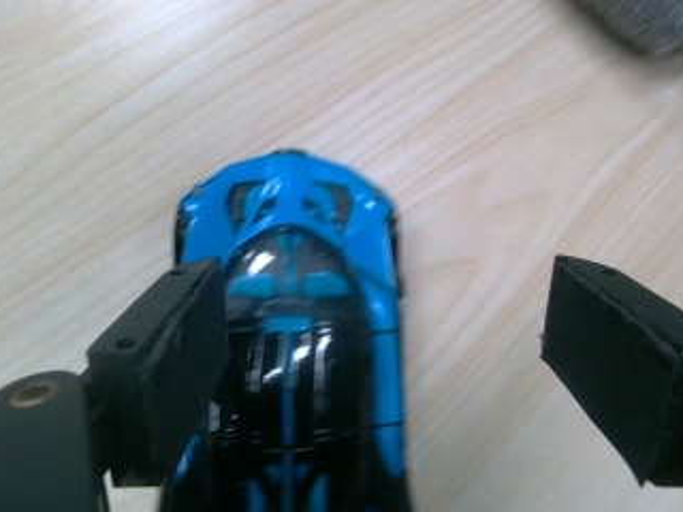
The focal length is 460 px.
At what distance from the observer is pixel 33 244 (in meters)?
0.152

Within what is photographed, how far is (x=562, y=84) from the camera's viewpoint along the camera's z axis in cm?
19.7

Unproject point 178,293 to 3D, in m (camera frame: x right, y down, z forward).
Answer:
(-0.028, 0.006, 0.079)

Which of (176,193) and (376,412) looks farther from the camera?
(176,193)

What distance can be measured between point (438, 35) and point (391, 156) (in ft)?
0.216

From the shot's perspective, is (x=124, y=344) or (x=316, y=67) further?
(x=316, y=67)

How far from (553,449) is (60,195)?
18.5 centimetres

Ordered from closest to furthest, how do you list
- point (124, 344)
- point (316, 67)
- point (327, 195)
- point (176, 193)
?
point (124, 344), point (327, 195), point (176, 193), point (316, 67)

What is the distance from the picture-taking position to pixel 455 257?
0.543 ft

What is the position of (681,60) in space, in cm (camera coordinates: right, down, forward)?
(15.4, -8.8, 20.8)

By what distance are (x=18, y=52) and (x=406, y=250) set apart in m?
0.165

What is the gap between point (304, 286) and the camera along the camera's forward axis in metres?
0.127

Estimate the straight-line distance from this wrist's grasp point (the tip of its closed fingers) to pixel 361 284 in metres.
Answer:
0.019

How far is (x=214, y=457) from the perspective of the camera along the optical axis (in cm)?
10.2

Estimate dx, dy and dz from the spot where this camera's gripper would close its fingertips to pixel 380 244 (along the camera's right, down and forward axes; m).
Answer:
(0.003, -0.011, 0.025)

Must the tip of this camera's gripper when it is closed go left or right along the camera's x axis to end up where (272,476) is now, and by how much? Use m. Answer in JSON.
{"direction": "left", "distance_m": 0.024}

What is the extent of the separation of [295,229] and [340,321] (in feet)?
0.097

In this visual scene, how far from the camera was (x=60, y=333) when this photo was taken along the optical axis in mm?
144

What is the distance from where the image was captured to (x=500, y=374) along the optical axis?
154 millimetres

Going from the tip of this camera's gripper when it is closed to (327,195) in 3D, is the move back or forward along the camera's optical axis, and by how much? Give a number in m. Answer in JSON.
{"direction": "forward", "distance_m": 0.028}

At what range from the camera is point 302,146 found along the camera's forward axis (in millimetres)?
174

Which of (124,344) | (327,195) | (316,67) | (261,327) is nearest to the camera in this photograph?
(124,344)

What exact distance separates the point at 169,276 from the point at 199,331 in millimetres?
13

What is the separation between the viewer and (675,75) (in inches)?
8.06

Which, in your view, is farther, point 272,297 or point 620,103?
point 620,103

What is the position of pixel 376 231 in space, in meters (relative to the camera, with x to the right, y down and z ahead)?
(0.011, -0.007, 0.139)
